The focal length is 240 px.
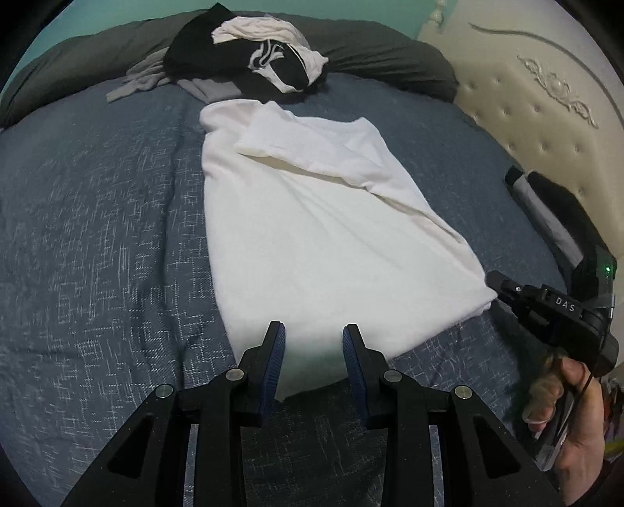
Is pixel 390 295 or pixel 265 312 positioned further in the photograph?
pixel 390 295

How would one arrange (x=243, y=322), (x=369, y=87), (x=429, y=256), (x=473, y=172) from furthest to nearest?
(x=369, y=87)
(x=473, y=172)
(x=429, y=256)
(x=243, y=322)

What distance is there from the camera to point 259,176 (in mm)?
191

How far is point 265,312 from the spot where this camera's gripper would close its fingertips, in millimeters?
31

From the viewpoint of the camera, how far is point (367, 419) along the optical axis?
6.5 cm

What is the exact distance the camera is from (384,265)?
7.17 inches

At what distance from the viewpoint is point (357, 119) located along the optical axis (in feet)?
1.251

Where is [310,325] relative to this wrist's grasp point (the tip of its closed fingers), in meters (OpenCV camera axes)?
(-0.001, 0.002, 0.013)

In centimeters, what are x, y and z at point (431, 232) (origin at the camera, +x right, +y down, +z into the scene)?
(11.7, -3.3, 21.5)

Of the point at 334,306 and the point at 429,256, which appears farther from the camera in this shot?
the point at 429,256

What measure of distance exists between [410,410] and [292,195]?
0.173 meters

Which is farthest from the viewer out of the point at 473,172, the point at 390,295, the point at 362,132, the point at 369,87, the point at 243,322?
the point at 369,87

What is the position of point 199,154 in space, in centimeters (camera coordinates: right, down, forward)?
(-12.6, -12.4, 22.6)

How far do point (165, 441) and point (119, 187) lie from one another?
0.788ft

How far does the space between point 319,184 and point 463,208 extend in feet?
0.828

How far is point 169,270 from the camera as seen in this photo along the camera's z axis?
0.156 meters

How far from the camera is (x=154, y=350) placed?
127mm

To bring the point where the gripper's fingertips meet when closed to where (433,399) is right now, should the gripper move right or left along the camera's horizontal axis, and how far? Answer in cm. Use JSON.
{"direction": "right", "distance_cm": 4.2}

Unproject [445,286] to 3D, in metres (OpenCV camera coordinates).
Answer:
(0.116, 0.018, 0.188)

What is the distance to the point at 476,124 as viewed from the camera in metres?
0.632

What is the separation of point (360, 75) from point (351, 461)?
0.883 meters

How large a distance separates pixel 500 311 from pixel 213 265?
0.312 metres

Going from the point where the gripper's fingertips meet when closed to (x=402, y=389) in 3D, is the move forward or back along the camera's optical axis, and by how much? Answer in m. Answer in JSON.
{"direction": "back", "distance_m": 0.061}

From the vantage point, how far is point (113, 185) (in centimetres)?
17.5

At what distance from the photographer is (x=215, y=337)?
0.481 ft

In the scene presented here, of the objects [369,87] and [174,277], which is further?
[369,87]

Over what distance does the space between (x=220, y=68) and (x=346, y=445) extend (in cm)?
58.6
